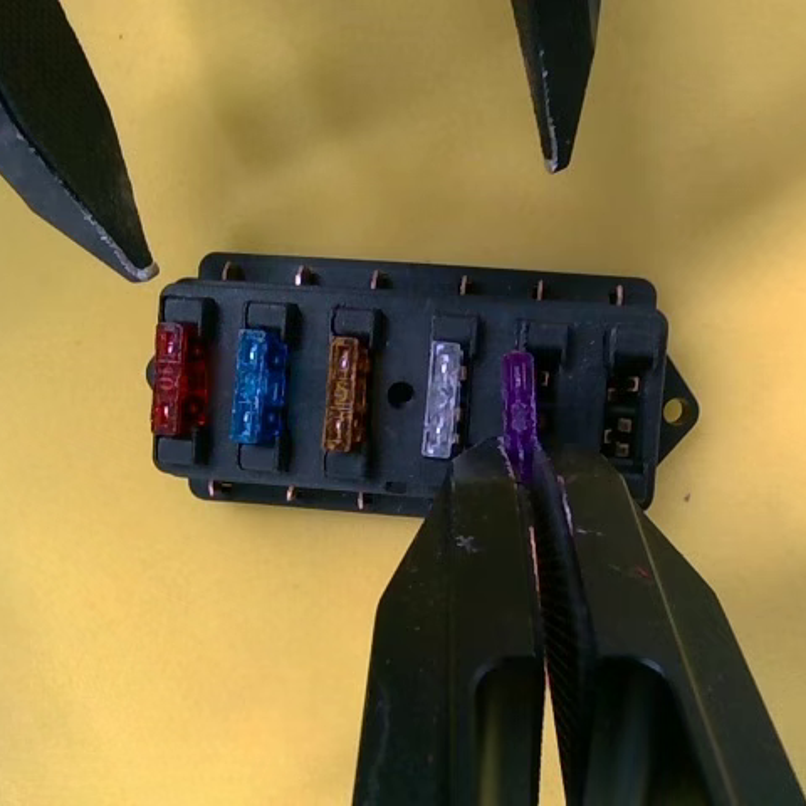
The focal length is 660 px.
(1) Straight-line distance, the red translucent fuse at (178, 410) to the purple translucent fuse at (518, 365) in metres?
Solution: Approximately 0.062 metres
(2) I need the length of the red translucent fuse at (178, 410). (Unit: metres)
Solution: Approximately 0.021 metres
